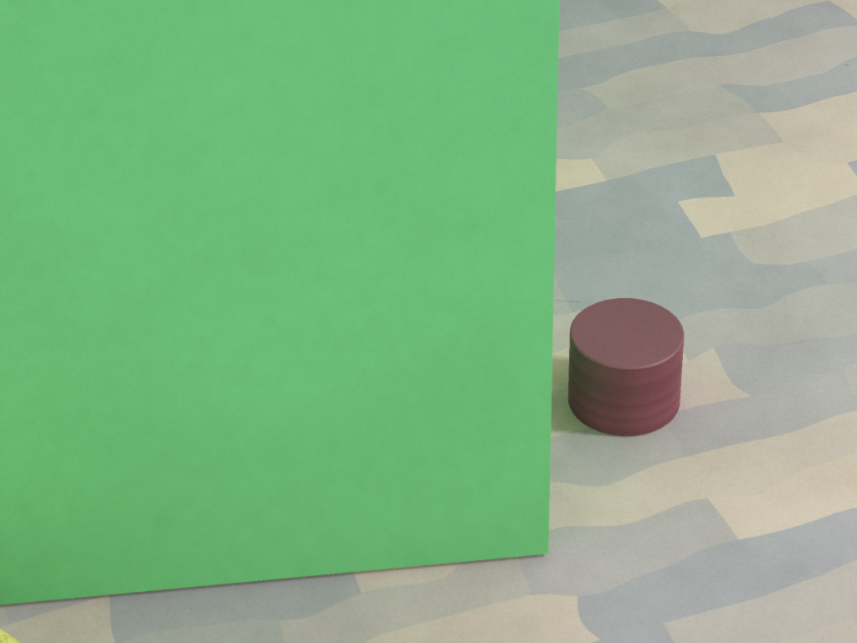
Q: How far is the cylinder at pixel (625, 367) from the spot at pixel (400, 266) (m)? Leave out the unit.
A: 0.112
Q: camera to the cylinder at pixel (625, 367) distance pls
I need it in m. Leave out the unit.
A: 0.673
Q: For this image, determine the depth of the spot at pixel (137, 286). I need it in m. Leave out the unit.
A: 0.578
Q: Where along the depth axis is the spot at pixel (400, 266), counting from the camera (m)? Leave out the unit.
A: 0.584
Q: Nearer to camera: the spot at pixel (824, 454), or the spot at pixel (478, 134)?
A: spot at pixel (478, 134)
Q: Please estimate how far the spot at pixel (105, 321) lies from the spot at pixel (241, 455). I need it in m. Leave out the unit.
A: 0.056
